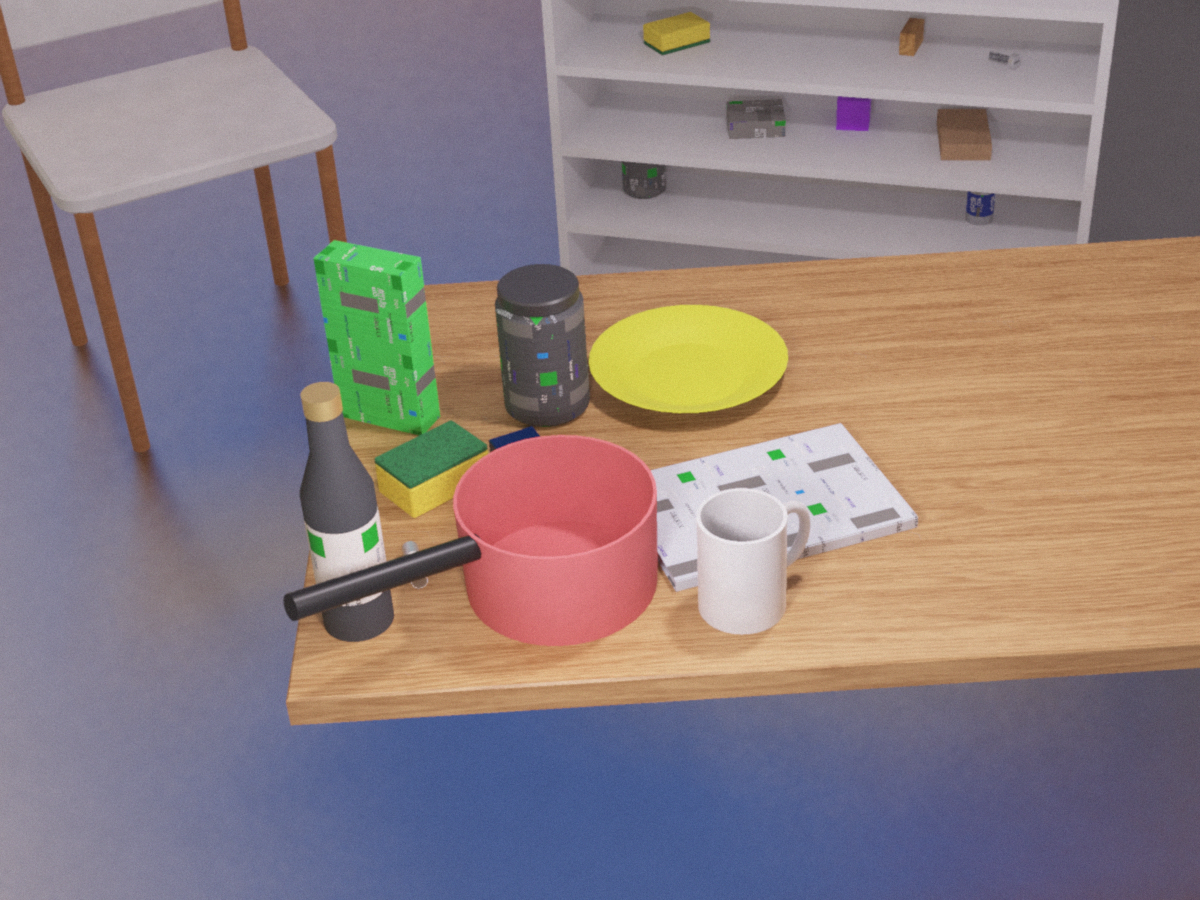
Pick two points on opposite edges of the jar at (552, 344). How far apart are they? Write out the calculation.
Physical span ≈ 8.2 cm
Edge pixels: (499, 348), (585, 342)
Apparent span = √((585 − 499)² + (348 − 342)²) = 86 px
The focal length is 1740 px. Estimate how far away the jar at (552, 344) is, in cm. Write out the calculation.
Distance from the camera = focal length × physical span / apparent span = 1740 × 8.2 / 86 = 165.9 cm
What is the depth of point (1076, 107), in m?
2.426
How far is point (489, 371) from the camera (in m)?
1.784
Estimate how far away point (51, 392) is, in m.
2.969
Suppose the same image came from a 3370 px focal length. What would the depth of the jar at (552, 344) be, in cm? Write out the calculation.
Distance from the camera = focal length × physical span / apparent span = 3370 × 8.2 / 86 = 321.3 cm
